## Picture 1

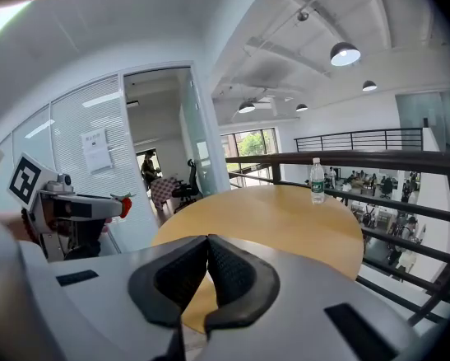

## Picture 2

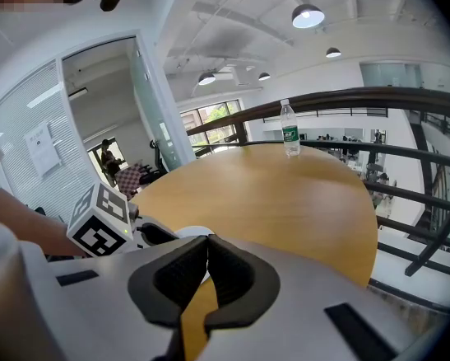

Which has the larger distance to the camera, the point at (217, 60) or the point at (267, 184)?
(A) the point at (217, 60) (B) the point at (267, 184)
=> (A)
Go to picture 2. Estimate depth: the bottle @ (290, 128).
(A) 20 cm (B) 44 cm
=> (B)
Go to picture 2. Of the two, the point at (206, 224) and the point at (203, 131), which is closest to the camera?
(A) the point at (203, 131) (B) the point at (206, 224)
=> (B)
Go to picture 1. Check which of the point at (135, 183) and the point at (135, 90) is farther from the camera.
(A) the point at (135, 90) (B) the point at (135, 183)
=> (A)
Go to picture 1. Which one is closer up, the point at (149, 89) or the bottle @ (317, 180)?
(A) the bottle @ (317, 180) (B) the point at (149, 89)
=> (A)
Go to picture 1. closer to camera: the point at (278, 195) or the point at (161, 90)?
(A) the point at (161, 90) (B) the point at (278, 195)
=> (B)
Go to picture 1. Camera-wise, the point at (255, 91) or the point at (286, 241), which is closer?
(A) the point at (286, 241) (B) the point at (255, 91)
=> (A)
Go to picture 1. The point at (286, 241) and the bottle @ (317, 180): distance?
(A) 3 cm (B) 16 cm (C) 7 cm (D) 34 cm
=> (D)
